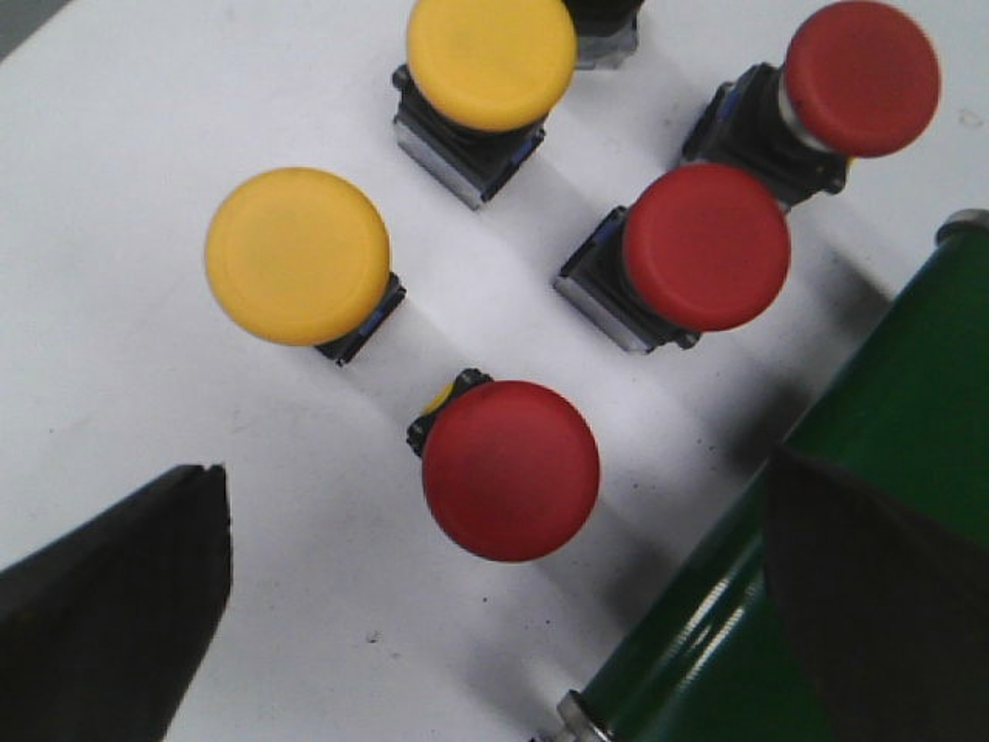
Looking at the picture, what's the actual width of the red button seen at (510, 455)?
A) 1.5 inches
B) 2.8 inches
A) 1.5 inches
